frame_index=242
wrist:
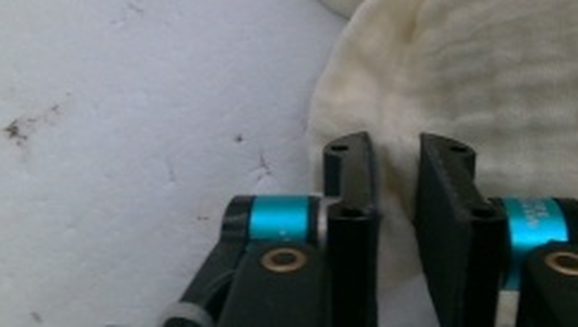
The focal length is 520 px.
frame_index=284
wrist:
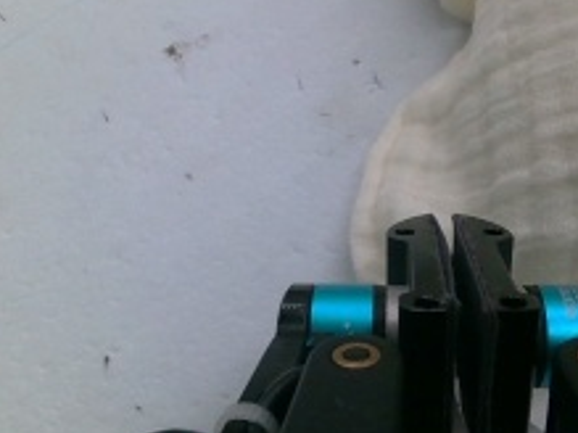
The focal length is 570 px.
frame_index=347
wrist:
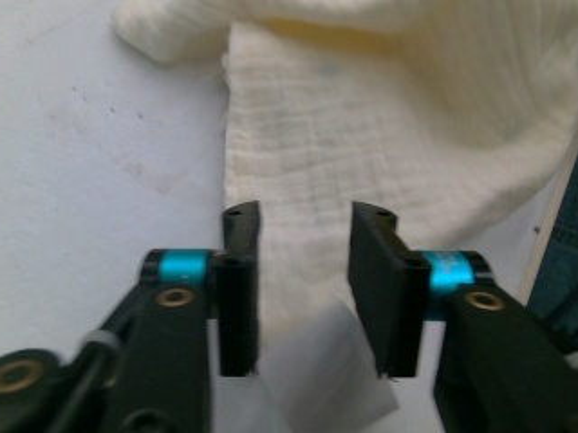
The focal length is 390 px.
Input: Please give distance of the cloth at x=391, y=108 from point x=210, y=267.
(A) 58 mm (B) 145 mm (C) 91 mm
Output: B
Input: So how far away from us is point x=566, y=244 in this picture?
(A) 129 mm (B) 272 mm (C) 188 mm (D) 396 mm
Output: B
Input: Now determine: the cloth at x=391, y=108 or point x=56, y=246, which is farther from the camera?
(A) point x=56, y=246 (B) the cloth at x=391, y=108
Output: B
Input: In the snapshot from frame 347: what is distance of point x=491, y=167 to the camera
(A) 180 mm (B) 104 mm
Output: A
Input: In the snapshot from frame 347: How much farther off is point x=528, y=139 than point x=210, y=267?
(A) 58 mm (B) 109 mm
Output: B
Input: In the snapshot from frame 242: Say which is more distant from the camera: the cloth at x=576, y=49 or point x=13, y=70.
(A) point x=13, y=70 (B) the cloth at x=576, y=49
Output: A
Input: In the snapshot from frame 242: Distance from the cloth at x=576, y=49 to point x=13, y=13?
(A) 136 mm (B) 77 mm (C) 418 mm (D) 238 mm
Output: A
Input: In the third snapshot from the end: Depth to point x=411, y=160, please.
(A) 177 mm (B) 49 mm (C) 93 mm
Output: C
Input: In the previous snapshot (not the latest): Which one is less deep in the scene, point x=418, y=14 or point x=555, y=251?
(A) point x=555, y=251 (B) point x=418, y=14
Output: A
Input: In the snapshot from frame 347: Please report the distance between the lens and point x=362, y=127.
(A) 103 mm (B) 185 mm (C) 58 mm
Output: B
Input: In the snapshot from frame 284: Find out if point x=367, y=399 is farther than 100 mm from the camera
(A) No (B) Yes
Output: A
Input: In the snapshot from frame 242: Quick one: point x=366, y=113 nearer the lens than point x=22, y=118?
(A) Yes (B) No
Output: A
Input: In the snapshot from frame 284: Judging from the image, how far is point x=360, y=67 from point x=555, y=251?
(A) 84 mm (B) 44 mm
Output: A
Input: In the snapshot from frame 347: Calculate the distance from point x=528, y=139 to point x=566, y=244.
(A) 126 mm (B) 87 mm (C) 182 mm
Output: A
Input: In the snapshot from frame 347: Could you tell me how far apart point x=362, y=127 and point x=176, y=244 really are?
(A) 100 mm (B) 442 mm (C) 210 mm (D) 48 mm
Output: A
